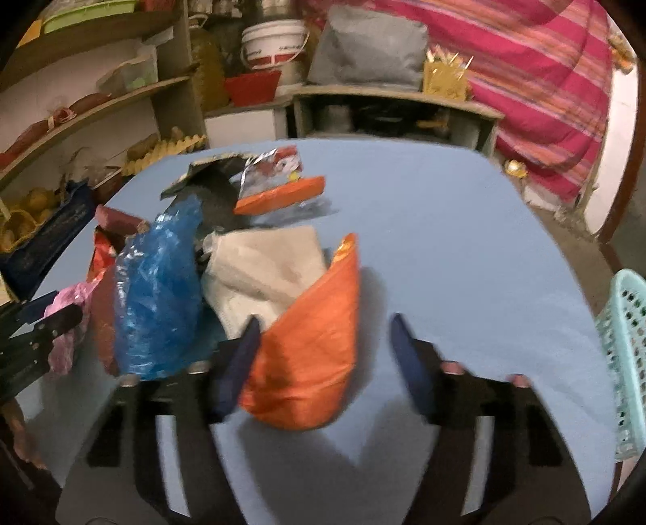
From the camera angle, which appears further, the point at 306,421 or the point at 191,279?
the point at 191,279

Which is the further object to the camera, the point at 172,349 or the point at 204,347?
the point at 204,347

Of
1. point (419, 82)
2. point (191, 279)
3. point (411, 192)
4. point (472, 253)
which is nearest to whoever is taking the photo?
point (191, 279)

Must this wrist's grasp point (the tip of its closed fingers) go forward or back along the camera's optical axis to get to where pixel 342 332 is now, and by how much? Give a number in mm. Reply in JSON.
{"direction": "back", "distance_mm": 21}

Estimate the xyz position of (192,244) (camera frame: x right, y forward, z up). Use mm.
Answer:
(-76, 132, 7)

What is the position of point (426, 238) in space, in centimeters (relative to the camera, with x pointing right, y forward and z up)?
(9.3, 21.0, 1.6)

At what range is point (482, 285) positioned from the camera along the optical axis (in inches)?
6.57

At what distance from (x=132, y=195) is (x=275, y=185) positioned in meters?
0.334

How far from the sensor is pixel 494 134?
64.2 centimetres

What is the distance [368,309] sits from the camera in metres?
0.162

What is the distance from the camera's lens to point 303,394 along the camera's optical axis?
0.101m

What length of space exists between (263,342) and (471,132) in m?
0.977

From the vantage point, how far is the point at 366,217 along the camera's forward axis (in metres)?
0.236

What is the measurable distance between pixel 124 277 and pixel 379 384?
153 mm

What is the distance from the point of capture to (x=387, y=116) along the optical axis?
823 mm

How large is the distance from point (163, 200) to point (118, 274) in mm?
253

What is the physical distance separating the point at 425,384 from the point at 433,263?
0.444 feet

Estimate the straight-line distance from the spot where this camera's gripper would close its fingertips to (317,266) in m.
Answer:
0.042

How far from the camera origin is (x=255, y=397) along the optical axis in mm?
104

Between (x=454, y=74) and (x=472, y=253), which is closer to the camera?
(x=472, y=253)

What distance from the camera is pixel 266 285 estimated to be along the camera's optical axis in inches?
5.25

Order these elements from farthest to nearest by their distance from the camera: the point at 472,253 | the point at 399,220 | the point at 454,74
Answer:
the point at 454,74
the point at 399,220
the point at 472,253

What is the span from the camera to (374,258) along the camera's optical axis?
196 millimetres

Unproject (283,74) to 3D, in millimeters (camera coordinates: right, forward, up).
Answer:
(-166, 853, 780)

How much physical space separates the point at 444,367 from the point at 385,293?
0.324 ft

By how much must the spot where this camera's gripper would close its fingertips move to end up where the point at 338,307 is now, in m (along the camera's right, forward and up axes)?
(0.006, -0.019, 0.014)

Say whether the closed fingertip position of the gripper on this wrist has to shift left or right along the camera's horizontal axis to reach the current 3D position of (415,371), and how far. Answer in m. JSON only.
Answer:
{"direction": "right", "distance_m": 0.033}
